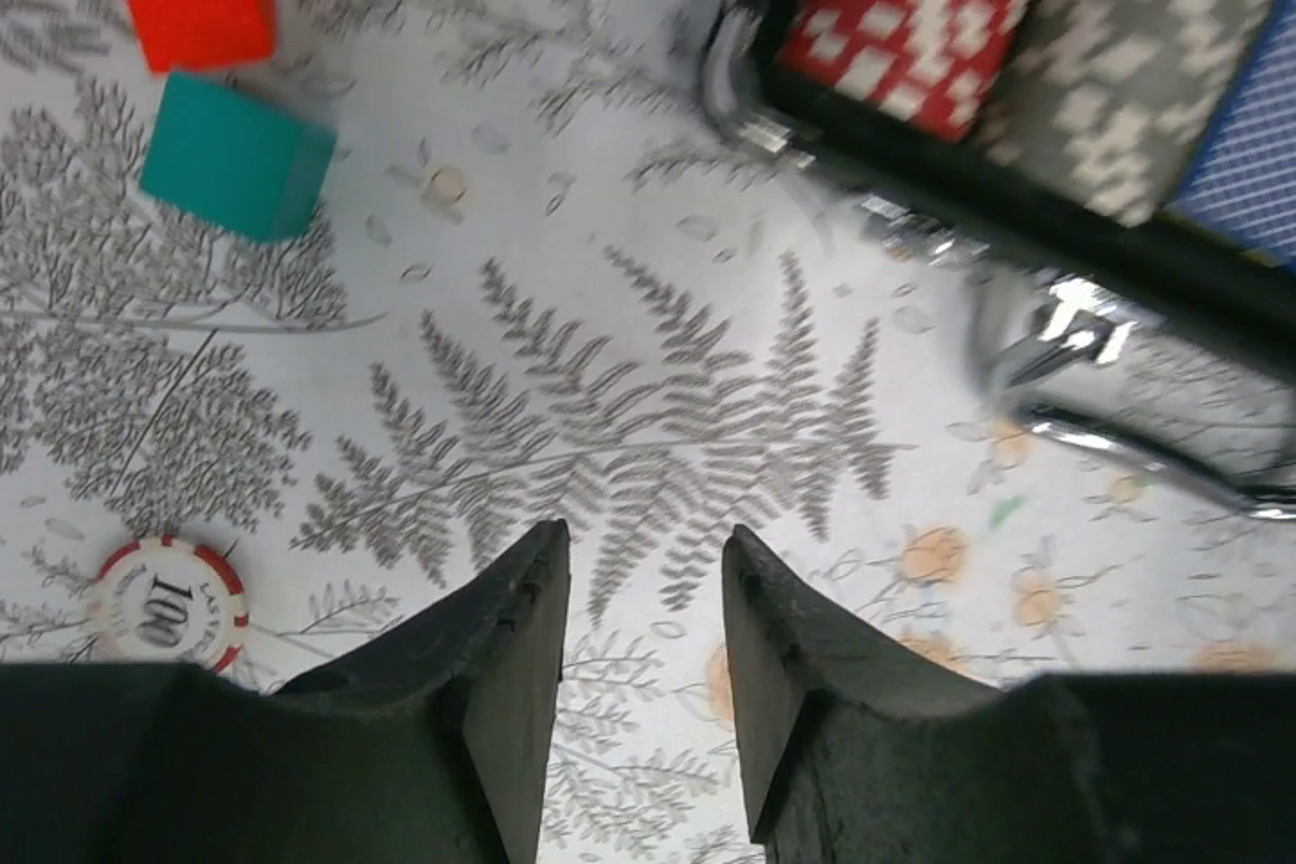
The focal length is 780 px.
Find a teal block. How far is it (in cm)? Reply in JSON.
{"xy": [236, 161], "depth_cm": 14.9}
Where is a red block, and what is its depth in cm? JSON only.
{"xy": [200, 35], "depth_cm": 14.8}
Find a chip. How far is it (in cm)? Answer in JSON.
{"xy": [168, 603], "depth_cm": 20.2}
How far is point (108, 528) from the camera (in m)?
0.20
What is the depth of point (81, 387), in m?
0.18
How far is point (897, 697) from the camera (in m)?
0.07
